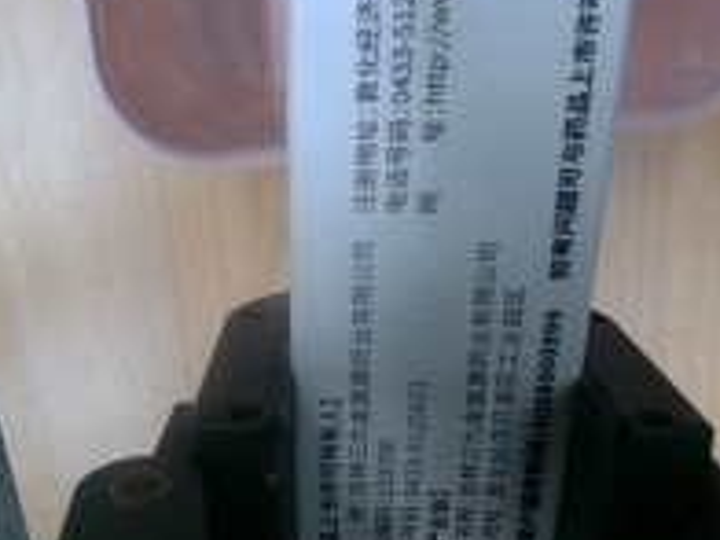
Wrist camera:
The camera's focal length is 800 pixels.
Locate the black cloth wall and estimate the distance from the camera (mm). I don't see any black cloth wall in this image.
